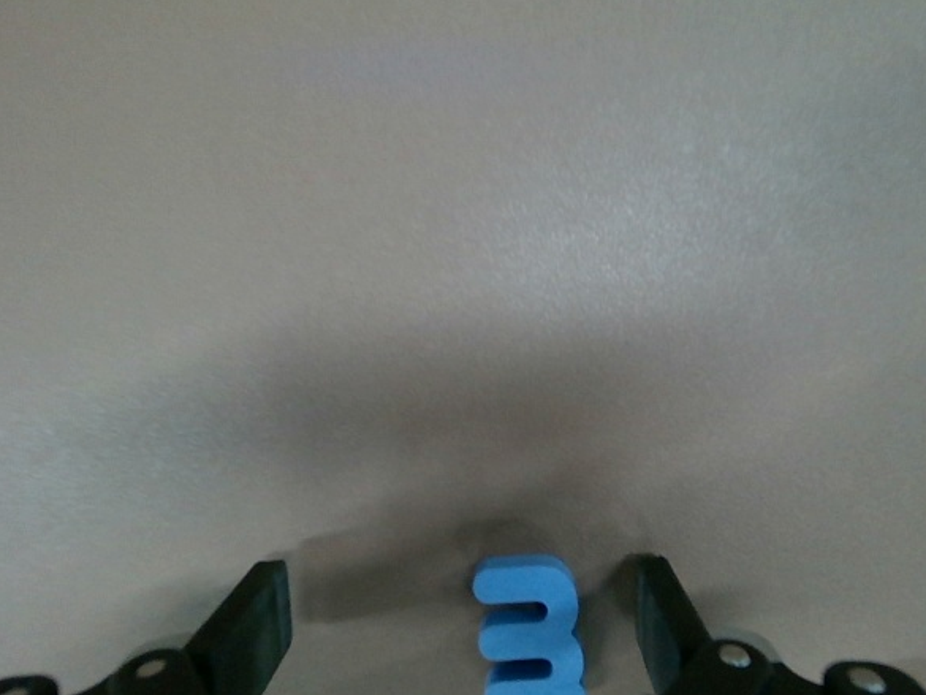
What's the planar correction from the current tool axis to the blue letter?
right 1.7 centimetres; down 0.5 centimetres
